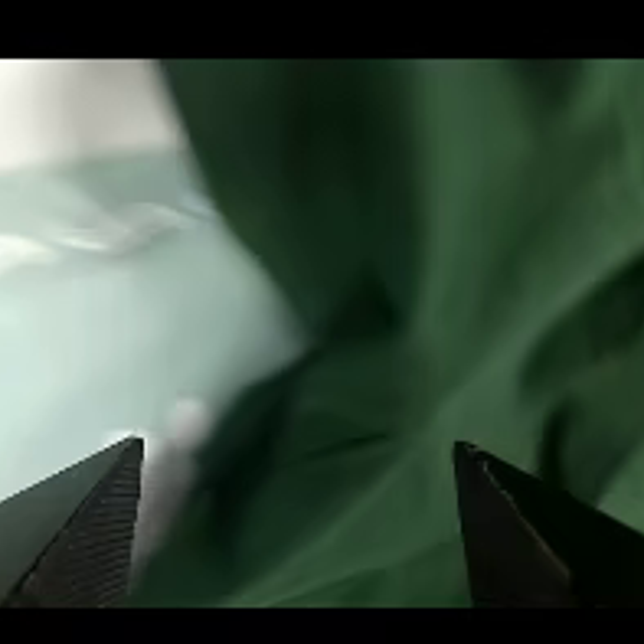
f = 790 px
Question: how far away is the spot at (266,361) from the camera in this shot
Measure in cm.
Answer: 24

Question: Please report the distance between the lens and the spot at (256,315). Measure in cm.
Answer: 23

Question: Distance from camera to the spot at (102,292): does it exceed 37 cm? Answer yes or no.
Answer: no

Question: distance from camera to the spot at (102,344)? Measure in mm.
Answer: 205

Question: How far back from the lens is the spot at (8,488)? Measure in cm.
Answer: 20

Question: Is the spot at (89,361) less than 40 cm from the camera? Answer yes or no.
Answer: yes

